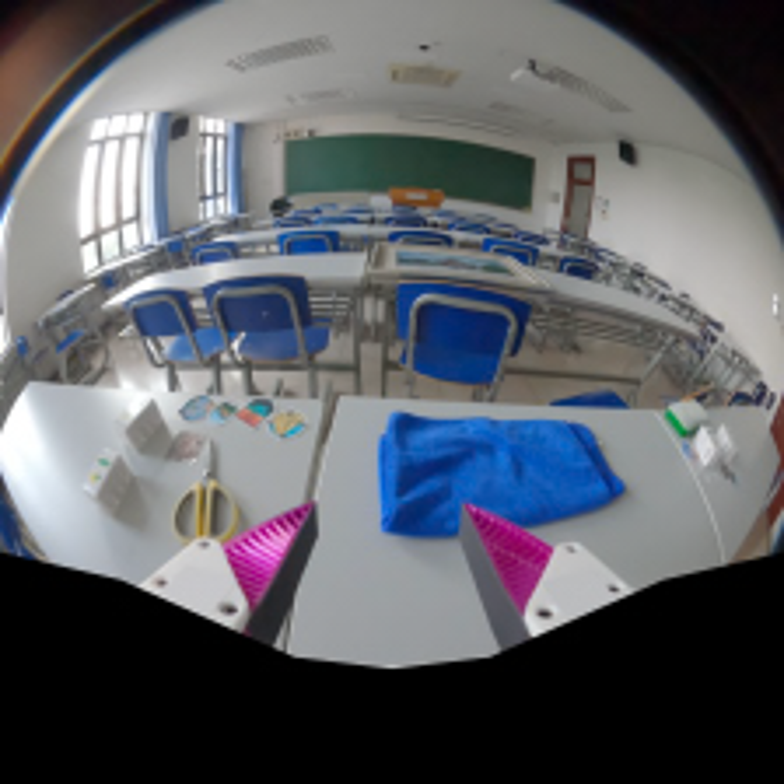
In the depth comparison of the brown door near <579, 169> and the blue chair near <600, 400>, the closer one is the blue chair.
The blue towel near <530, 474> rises 27 millimetres from the table.
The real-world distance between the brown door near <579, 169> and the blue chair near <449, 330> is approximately 6887 millimetres.
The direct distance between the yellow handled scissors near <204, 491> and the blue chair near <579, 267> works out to 2249 millimetres.
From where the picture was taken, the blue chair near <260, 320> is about 929 millimetres away.
